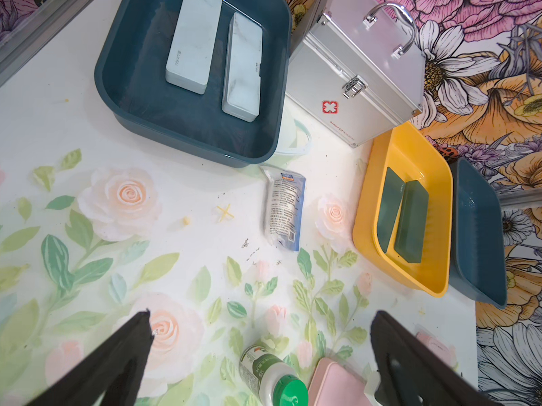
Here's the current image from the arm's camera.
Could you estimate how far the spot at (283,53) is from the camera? approx. 41.8 cm
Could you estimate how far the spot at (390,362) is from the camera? approx. 8.8 cm
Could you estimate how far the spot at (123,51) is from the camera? approx. 31.2 cm
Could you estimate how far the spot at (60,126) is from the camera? approx. 28.4 cm
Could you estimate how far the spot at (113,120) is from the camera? approx. 31.6 cm
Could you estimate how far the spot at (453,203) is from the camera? approx. 61.3 cm
